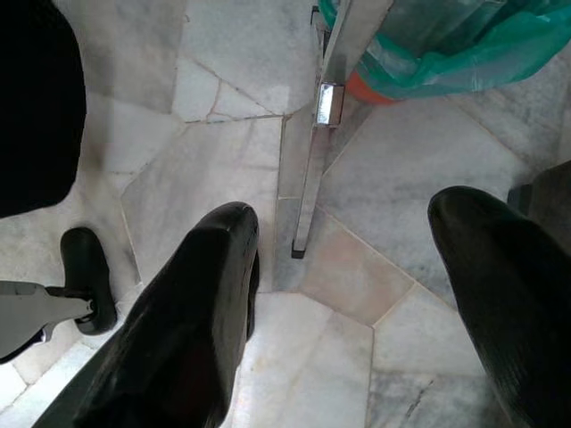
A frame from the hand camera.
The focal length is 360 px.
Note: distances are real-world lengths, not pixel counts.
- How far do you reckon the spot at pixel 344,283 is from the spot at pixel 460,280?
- 56.6 centimeters
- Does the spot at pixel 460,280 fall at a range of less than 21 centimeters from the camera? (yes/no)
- yes
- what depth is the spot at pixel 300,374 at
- 64.1 centimeters
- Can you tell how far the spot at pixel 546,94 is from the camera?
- 63.1 centimeters
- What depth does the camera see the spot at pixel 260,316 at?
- 63.8 centimeters
